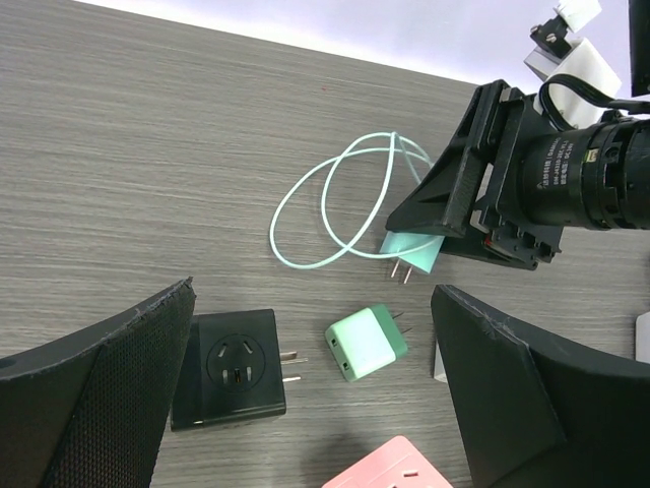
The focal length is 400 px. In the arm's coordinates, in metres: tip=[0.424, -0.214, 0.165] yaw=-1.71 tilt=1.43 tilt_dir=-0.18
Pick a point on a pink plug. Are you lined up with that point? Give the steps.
Pink plug: at (396, 467)
Going straight down, the gripper lands at: (279, 357)
Gap right in the picture ≈ 0.068 m
Gap up in the picture ≈ -0.053 m
Picture right, in the arm's axes = (cos(yaw), sin(yaw)) = (cos(-1.71), sin(-1.71)) = (-0.139, -0.990)
Picture up, in the arm's axes = (-sin(yaw), cos(yaw)) = (0.990, -0.139)
Move = gap right × picture right + gap up × picture up = 0.068 × (-0.139, -0.990) + (-0.053) × (0.990, -0.139) = (-0.062, -0.060) m
Target = tip + move = (0.424, -0.214) + (-0.062, -0.060) = (0.362, -0.274) m
Length of the move = √((-0.062)² + (-0.060)²) = 0.086 m
Lined up (within 0.02 m)? 0.086 ≥ 0.02, so no
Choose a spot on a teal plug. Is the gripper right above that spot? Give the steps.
Teal plug: at (420, 259)
Going straight down, the gripper lands at: (279, 357)
Gap right in the picture ≈ 0.113 m
Gap up in the picture ≈ 0.094 m
Picture right, in the arm's axes = (cos(yaw), sin(yaw)) = (cos(-1.71), sin(-1.71)) = (-0.139, -0.990)
Picture up, in the arm's axes = (-sin(yaw), cos(yaw)) = (0.990, -0.139)
Move = gap right × picture right + gap up × picture up = 0.113 × (-0.139, -0.990) + 0.094 × (0.990, -0.139) = (0.077, -0.125) m
Target = tip + move = (0.424, -0.214) + (0.077, -0.125) = (0.501, -0.339) m
Length of the move = √(0.077² + (-0.125)²) = 0.147 m
Lined up (within 0.02 m)? 0.147 ≥ 0.02, so no
